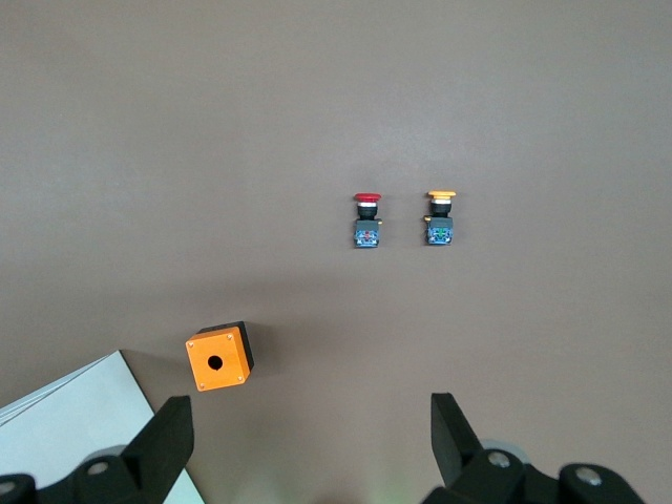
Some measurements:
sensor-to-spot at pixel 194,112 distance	60 centimetres.
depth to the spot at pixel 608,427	65 centimetres.
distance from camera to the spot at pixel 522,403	65 centimetres.
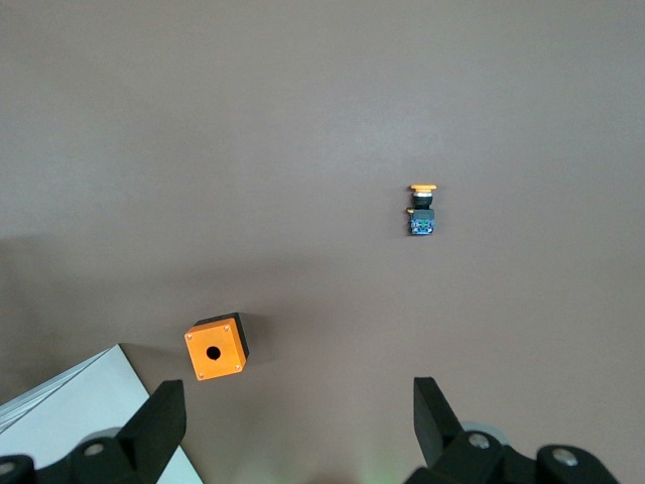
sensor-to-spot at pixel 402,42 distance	59 centimetres.
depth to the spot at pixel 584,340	66 centimetres.
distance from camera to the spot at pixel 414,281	64 centimetres.
